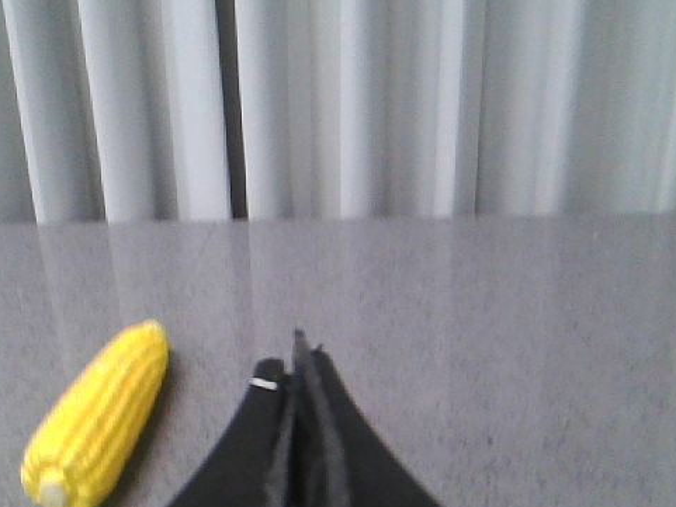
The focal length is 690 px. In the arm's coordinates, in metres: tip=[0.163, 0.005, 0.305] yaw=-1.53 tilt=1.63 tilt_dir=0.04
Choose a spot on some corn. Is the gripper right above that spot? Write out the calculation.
Corn: at (80, 447)
Going straight down, the gripper lands: below the image
Gap right in the image ≈ -0.125 m
Gap up in the image ≈ 0.209 m
Image right, in the arm's axes = (cos(yaw), sin(yaw)) = (cos(-1.53), sin(-1.53)) = (0.041, -0.999)
Image up, in the arm's axes = (-sin(yaw), cos(yaw)) = (0.999, 0.041)
Move = gap right × image right + gap up × image up = -0.125 × (0.041, -0.999) + 0.209 × (0.999, 0.041) = (0.204, 0.133) m
Target = tip + move = (0.163, 0.005) + (0.204, 0.133) = (0.367, 0.138) m
Distance to move = √(0.204² + 0.133²) = 0.244 m
Lined up (within 0.02 m)? 0.244 ≥ 0.02, so no
